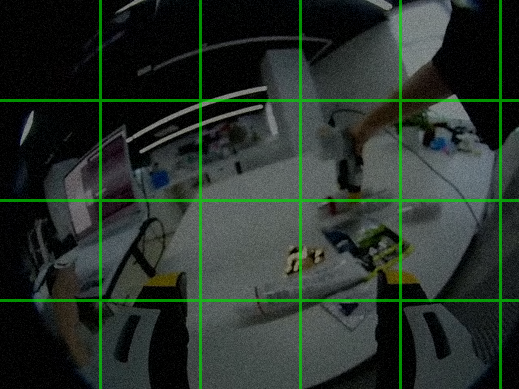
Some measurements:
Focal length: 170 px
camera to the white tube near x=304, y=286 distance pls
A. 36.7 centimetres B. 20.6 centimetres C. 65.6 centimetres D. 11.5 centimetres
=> B
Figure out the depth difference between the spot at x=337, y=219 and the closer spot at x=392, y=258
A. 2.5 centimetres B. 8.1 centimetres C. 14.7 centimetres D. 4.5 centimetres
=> C
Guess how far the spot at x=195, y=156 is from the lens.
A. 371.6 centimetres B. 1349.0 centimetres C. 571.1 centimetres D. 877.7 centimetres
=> A
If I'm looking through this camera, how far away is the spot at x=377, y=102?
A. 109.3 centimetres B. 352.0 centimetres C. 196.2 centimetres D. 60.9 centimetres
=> C
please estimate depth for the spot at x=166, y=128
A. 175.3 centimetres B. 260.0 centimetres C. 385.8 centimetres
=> C
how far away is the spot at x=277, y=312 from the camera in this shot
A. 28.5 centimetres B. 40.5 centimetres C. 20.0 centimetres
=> C
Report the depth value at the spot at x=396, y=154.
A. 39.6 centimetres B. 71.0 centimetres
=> B
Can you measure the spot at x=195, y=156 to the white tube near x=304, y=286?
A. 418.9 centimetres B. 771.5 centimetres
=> A
